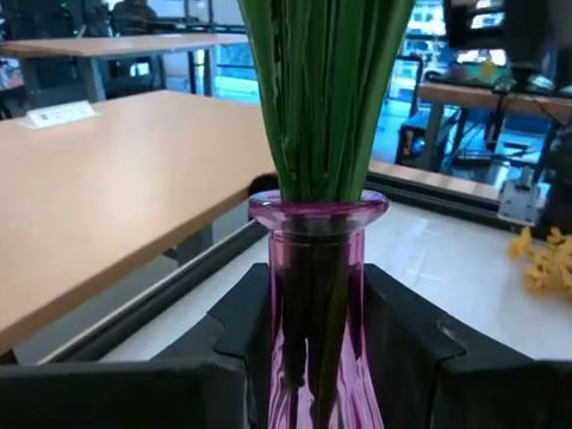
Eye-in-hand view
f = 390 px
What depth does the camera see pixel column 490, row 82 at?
~1834 mm
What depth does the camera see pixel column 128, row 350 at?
~381 mm
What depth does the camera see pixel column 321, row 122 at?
~84 mm
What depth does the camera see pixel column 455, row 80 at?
~1909 mm
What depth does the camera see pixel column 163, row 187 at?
~634 mm
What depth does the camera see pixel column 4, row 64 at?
~2821 mm
